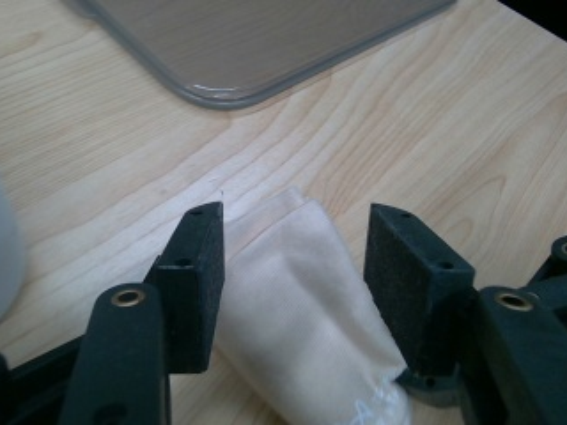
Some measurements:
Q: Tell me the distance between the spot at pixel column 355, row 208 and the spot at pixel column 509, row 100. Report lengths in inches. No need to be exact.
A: Around 7 in.
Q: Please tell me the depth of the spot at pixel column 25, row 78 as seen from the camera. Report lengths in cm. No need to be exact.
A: Around 18 cm.
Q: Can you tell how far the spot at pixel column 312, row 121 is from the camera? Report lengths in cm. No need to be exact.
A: Around 22 cm.
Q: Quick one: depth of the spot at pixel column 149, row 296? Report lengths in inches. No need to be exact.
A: Around 3 in.
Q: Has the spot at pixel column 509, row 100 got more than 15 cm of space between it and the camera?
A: Yes.
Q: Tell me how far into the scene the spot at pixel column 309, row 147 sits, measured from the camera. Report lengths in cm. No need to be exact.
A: Around 20 cm.
